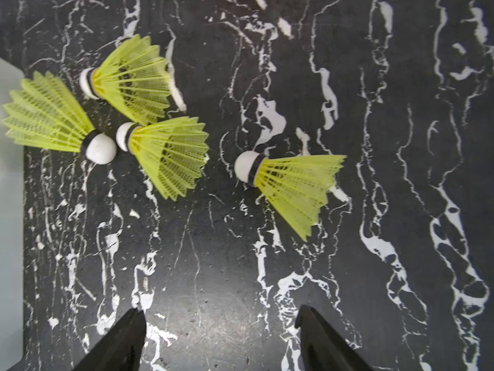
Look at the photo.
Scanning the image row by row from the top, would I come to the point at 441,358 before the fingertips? no
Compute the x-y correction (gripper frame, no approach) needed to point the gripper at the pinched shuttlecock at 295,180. right: 5.1 cm; up: 2.5 cm
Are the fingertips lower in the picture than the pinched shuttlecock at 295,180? yes
